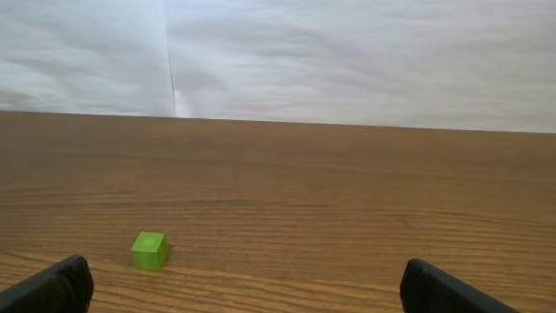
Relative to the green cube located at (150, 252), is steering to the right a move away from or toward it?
away from
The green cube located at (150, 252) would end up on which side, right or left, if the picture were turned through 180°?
right
